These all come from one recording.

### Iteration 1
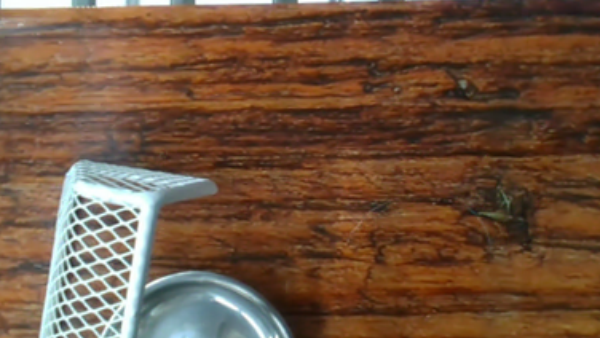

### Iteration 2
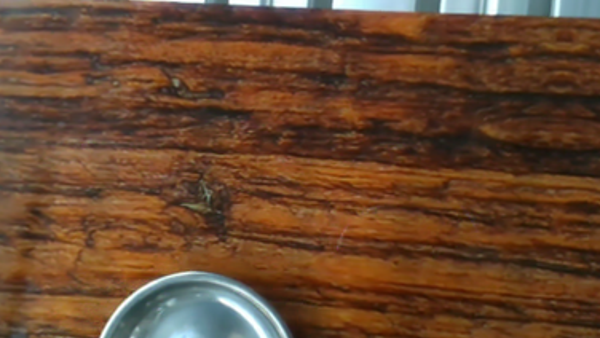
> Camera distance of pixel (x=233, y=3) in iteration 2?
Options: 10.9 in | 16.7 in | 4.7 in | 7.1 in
10.9 in
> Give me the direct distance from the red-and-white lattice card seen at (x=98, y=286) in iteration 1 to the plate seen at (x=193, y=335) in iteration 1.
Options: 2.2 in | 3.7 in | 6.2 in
2.2 in
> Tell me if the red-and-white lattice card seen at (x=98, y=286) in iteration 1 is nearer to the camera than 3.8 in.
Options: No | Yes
No
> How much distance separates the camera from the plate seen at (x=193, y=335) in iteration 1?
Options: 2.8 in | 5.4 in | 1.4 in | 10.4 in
10.4 in
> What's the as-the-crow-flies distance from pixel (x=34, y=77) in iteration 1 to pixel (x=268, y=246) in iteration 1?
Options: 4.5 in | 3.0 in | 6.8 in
4.5 in
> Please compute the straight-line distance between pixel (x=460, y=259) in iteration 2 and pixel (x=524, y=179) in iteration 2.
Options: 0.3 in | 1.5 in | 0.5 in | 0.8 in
1.5 in
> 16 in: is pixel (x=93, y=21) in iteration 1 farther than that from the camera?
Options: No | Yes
No
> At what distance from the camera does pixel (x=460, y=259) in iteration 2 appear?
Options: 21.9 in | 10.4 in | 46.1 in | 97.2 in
10.4 in
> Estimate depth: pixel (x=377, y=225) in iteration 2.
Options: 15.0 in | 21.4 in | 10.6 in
10.6 in
